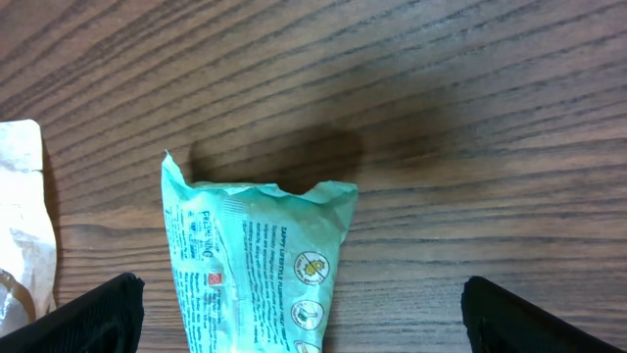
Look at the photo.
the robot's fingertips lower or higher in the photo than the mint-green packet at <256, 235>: lower
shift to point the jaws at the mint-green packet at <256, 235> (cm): left: 2.0, up: 0.2
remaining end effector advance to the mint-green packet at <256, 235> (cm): 2.5
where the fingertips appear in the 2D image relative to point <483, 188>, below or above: below
